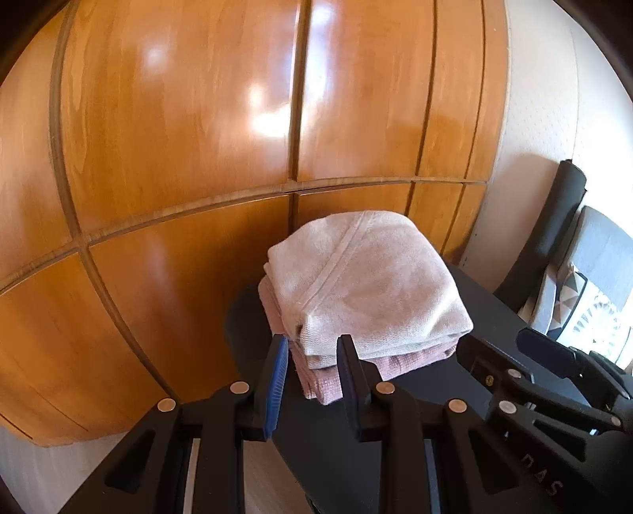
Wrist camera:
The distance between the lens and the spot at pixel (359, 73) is 46.3 centimeters.
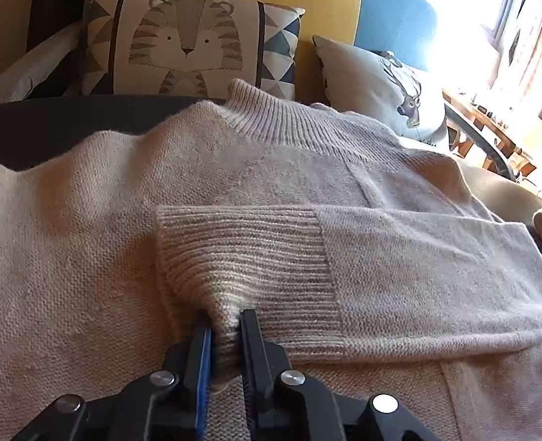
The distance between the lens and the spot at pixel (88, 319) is 10.7 centimeters.
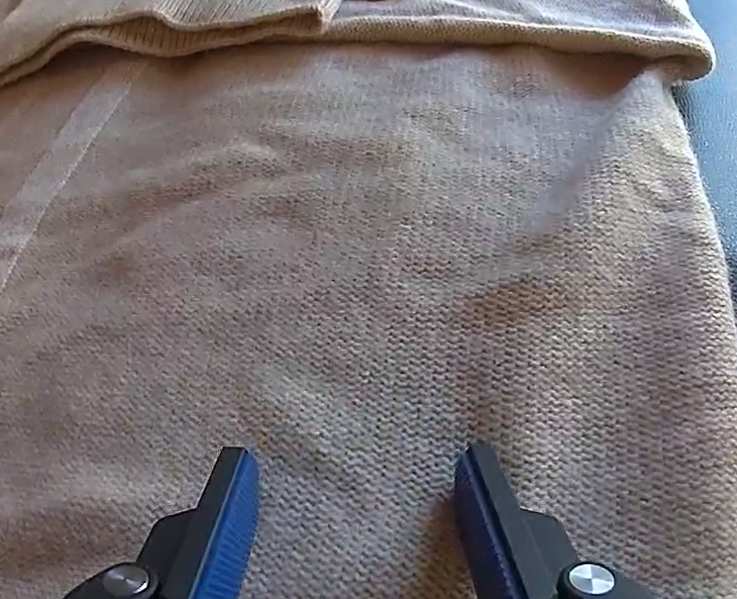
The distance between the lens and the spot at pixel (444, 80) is 20.9 centimeters.
